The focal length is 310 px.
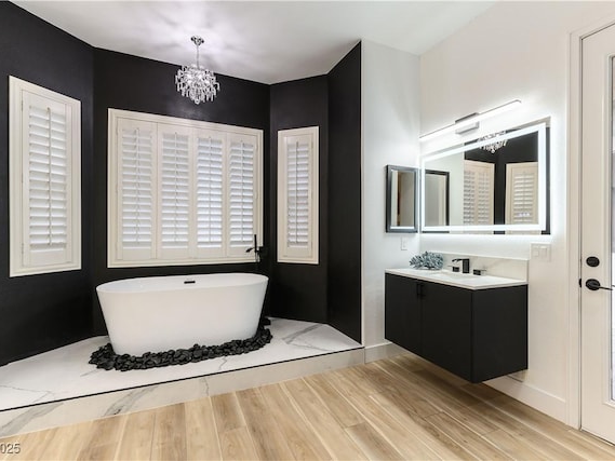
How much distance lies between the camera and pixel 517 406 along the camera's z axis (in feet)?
7.20

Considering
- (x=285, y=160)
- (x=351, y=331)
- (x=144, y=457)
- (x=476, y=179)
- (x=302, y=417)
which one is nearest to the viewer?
(x=144, y=457)

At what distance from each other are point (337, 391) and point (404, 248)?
148 centimetres

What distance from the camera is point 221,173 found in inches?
142

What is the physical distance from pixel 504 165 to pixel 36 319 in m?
4.04

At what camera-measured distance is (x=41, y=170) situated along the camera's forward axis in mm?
2681

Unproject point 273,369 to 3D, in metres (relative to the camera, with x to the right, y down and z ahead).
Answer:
(-0.27, 1.14, 2.55)

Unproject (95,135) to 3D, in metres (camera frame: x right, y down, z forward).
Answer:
(-2.15, -0.97, 3.14)

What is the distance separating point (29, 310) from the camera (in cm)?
262

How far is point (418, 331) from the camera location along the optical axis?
2.45 m

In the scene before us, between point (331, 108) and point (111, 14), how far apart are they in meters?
2.18

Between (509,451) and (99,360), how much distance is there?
2.93 m

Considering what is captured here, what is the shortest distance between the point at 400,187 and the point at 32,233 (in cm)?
330

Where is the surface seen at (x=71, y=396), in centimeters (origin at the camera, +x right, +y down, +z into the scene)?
(-154, 109, 202)

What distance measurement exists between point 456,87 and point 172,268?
333 centimetres

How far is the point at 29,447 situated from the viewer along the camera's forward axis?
1.76 m

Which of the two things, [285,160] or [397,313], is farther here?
[285,160]

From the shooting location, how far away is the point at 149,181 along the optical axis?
3.30 metres

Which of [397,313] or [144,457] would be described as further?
[397,313]

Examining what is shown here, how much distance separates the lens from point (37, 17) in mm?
2653

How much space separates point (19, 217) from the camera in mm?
2526

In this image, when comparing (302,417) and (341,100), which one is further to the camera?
(341,100)

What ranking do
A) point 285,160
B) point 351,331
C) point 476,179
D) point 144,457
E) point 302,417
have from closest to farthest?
point 144,457 → point 302,417 → point 476,179 → point 351,331 → point 285,160
